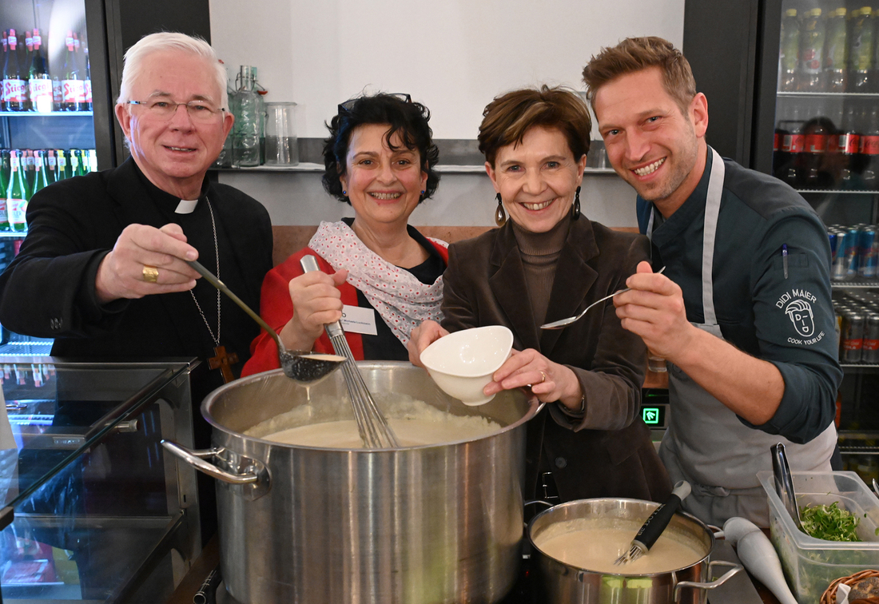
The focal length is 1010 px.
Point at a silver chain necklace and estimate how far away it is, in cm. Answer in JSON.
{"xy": [217, 274], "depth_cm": 173.5}
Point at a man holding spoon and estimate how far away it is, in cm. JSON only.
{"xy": [717, 288], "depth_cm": 149.1}
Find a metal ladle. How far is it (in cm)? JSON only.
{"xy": [288, 359], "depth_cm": 121.1}
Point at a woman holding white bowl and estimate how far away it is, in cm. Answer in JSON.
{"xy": [553, 290], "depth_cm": 148.1}
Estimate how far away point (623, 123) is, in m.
1.505
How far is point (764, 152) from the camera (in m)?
2.350
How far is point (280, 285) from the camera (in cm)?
168.0
